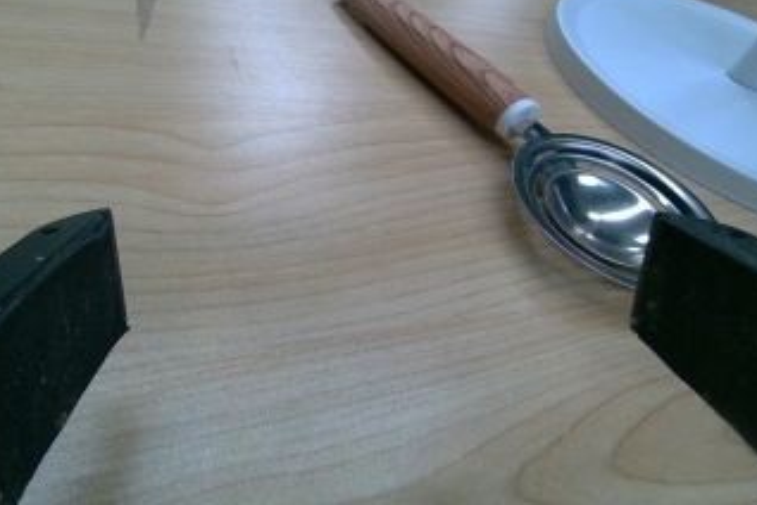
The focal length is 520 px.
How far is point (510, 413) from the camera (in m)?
0.128
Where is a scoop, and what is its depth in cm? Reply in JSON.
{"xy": [591, 189], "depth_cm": 17.7}
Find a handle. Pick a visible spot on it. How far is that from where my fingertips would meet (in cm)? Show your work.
Where the fingertips would meet: pixel (370, 228), depth ~ 11.2 cm
Handle: pixel (479, 89), depth ~ 19.8 cm
Forward = object depth - fingertip depth = 19.8 - 11.2 = 8.6 cm
Right of the fingertips ~ 5.0 cm
Down from the fingertips ~ -5.2 cm
Straight-line distance = sqrt(forward**2 + right**2 + down**2) = sqrt(8.6**2 + 5.0**2 + (-5.2)**2) = 11.2 cm
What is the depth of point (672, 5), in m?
0.325
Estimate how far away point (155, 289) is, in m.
0.132
